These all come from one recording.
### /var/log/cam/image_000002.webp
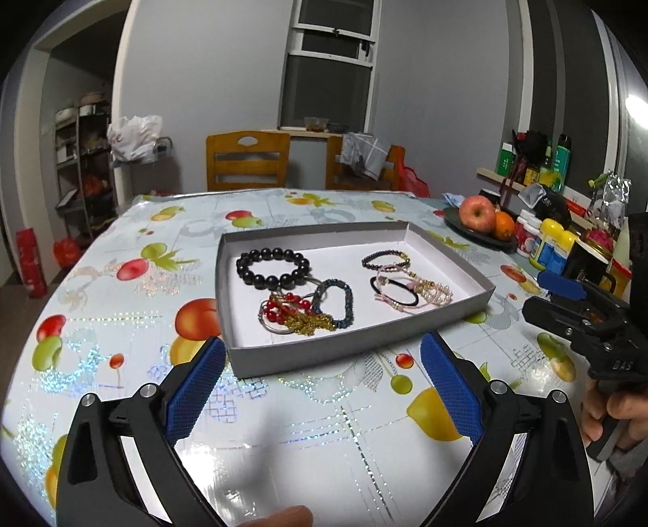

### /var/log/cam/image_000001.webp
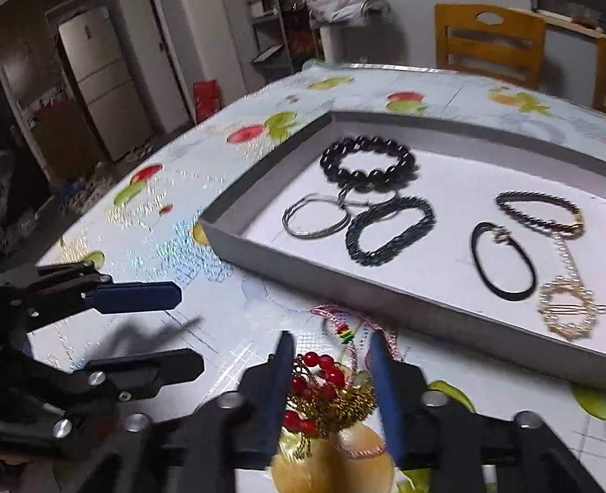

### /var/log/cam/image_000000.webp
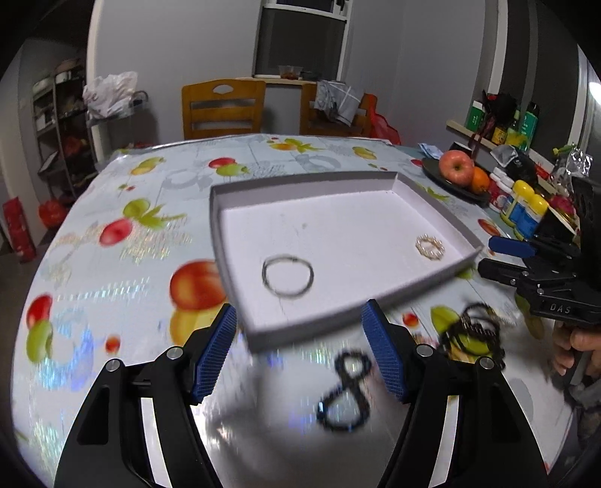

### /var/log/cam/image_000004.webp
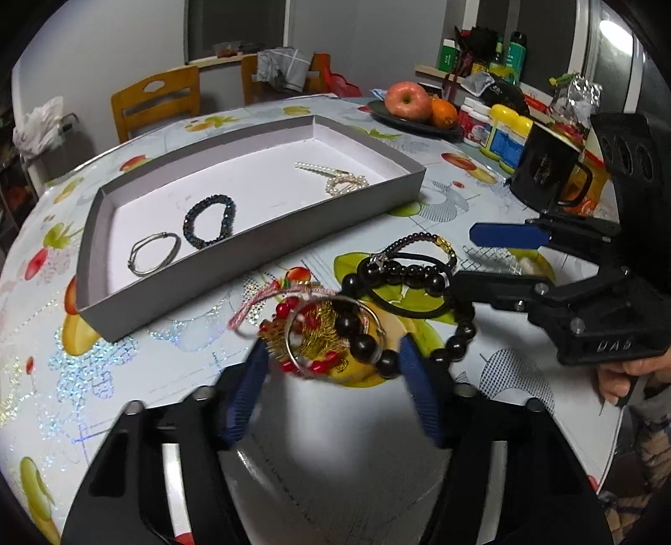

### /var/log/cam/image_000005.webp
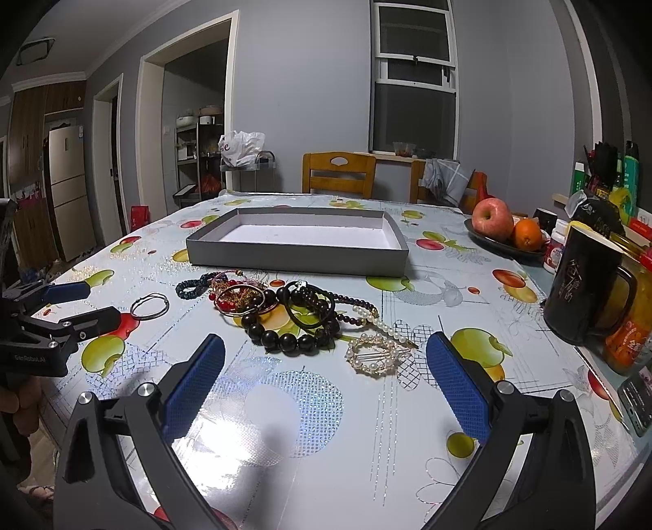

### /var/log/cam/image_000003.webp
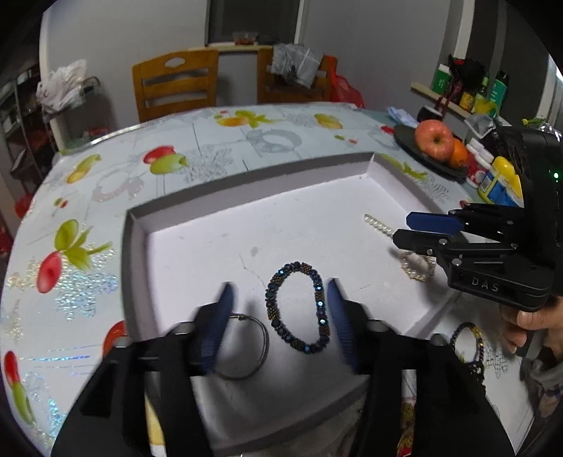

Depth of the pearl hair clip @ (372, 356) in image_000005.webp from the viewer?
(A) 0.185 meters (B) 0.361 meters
(A) 0.185 meters
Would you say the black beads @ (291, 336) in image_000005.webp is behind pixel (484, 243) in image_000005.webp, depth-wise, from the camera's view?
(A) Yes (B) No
(B) No
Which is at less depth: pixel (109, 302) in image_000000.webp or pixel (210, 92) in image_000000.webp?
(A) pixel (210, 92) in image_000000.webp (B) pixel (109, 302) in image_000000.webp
(B) pixel (109, 302) in image_000000.webp
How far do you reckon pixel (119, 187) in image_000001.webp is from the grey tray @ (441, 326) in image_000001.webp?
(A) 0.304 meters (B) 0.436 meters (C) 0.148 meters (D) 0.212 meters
(B) 0.436 meters
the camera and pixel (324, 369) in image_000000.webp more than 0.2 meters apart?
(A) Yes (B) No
(B) No
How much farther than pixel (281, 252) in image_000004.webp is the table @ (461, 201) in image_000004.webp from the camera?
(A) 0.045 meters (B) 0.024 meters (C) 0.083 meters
(C) 0.083 meters
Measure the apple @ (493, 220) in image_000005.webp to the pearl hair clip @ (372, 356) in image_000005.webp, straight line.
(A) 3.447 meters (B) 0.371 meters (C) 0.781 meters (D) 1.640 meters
(B) 0.371 meters
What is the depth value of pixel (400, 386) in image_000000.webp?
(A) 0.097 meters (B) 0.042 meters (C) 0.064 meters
(C) 0.064 meters
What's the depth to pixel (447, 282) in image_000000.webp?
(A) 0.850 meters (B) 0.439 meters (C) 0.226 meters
(C) 0.226 meters
